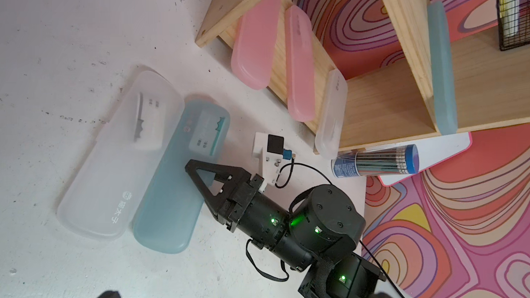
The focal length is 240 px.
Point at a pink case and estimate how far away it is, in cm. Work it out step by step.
Pixel: (297, 21)
Edge pixels: (298, 6), (301, 121)
Apparent size = sqrt((301 - 298)^2 + (121 - 6)^2) = 115 px
True size: about 22.2 cm
Depth = focal length * true size / apparent size = 240 * 22.2 / 115 = 46.3 cm
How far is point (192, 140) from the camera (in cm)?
37.9
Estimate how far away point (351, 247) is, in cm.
26.2
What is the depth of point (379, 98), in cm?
56.9
